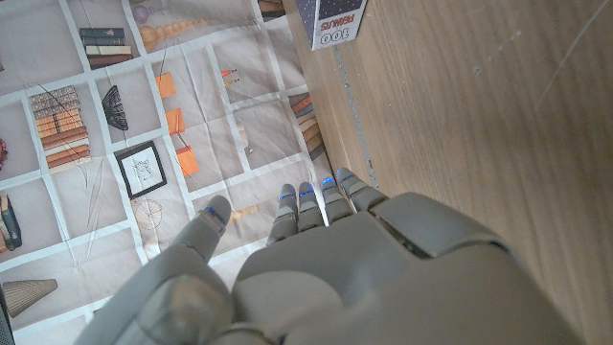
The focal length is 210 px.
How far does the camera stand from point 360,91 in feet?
0.890

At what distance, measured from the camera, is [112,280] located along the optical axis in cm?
50.3

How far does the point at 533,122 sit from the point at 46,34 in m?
0.899

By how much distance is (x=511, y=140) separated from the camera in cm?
11.6

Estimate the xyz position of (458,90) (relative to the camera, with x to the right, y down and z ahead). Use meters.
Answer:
(0.101, -0.052, 0.138)

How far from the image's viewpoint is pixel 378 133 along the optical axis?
10.09 inches

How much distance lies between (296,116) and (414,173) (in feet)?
1.295

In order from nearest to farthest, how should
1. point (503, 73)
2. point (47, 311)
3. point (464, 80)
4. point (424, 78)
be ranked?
point (503, 73) < point (464, 80) < point (424, 78) < point (47, 311)

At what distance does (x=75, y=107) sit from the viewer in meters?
0.522

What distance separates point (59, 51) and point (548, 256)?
2.933 ft

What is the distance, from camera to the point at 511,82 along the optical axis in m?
0.108

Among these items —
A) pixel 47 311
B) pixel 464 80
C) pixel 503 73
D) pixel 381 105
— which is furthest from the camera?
pixel 47 311

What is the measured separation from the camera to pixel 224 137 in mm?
532

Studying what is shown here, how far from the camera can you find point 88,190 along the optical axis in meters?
0.512

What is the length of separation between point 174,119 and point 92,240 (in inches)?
12.75

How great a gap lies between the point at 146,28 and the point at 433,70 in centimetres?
68.0

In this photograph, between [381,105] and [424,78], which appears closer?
[424,78]

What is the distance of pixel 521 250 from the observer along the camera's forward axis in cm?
12.8

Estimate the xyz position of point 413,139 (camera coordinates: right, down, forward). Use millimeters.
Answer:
(102, -32, 196)

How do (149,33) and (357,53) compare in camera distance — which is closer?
(357,53)

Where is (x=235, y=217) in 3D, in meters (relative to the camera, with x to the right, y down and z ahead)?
(-0.163, 0.089, 0.526)

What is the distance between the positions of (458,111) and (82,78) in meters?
0.772

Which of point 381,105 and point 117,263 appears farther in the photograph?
point 117,263
